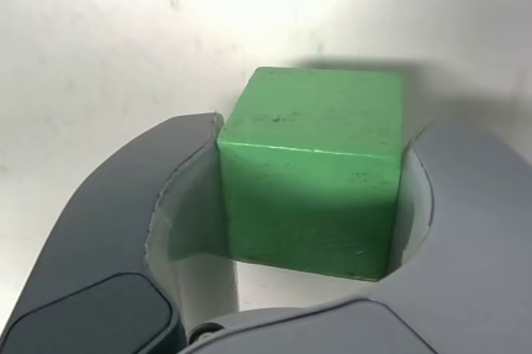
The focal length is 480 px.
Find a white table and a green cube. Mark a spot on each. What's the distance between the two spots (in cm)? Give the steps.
White table: at (19, 15), depth ~ 18.7 cm
Green cube: at (312, 169), depth ~ 10.2 cm
Difference across the image ~ 11.5 cm
Depth difference = 18.7 - 10.2 = 8.5 cm
Distance = sqrt(difference across the image**2 + depth difference**2) = sqrt(11.5**2 + 8.5**2) = 14.3 cm
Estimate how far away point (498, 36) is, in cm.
14.5
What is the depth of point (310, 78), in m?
0.127
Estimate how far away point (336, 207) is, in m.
0.105
